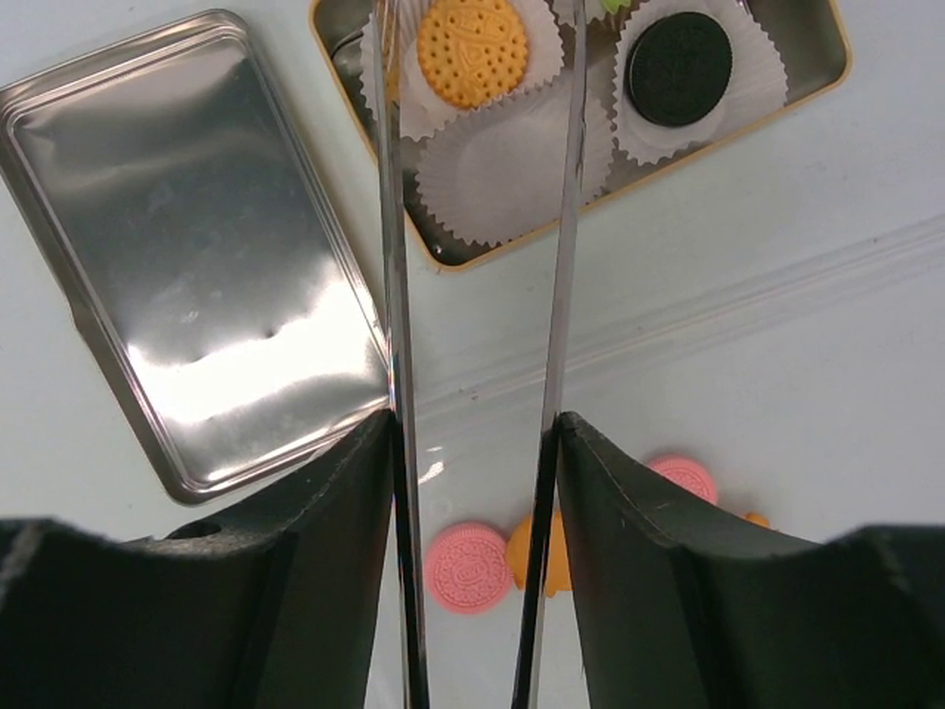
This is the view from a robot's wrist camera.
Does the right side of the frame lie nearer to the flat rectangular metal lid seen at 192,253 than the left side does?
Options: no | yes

no

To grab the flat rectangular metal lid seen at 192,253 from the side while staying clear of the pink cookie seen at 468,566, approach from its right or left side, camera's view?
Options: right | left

left

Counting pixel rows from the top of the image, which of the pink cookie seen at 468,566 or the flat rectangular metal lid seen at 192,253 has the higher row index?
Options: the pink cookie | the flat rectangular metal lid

the pink cookie

